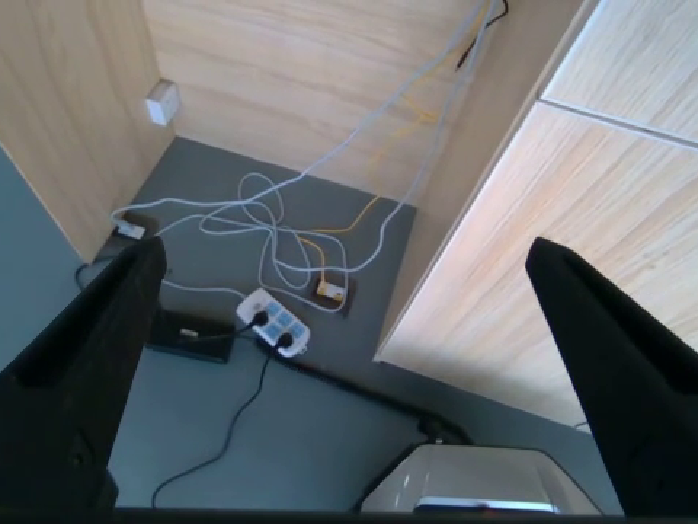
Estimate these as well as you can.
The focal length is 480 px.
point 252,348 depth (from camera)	107.4 cm.
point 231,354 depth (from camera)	106.2 cm.
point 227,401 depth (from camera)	101.5 cm.
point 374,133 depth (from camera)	113.2 cm.
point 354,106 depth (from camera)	108.5 cm.
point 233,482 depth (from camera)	94.6 cm.
